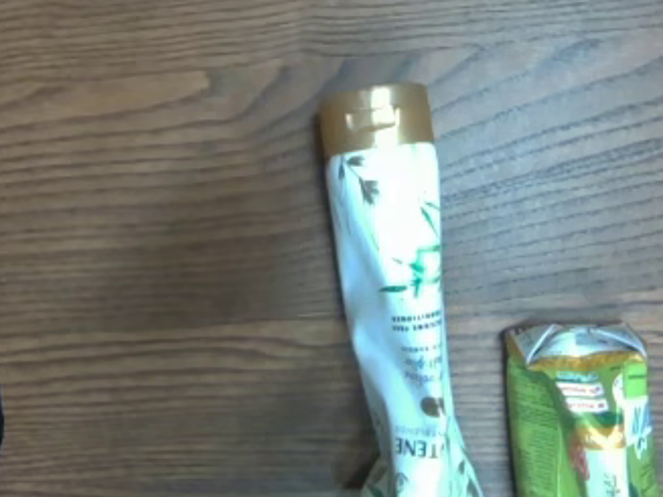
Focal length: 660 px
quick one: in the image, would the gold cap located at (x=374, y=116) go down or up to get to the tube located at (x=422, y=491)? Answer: Down.
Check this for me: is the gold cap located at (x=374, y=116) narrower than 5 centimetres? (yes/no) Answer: Yes.
